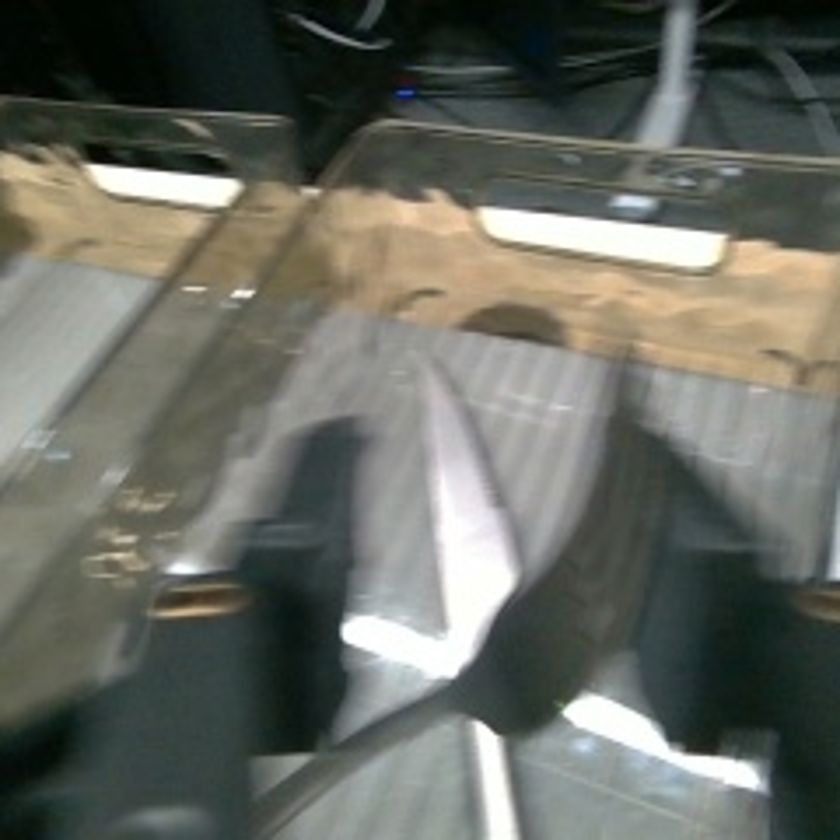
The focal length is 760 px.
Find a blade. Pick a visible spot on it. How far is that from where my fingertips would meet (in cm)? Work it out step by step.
Where the fingertips would meet: at (462, 464), depth ≈ 11.2 cm
Blade: at (470, 523), depth ≈ 24.2 cm
Ahead = object depth − fingertip depth = 24.2 − 11.2 = 13.0 cm
Right of the fingertips ≈ 1.3 cm
Down from the fingertips ≈ 2.6 cm
Total distance = √(ahead² + right² + down²) = √(13.0² + 1.3² + 2.6²) = 13.3 cm
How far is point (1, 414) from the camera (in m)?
0.31
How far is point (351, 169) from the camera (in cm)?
27.5
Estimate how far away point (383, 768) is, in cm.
20.2
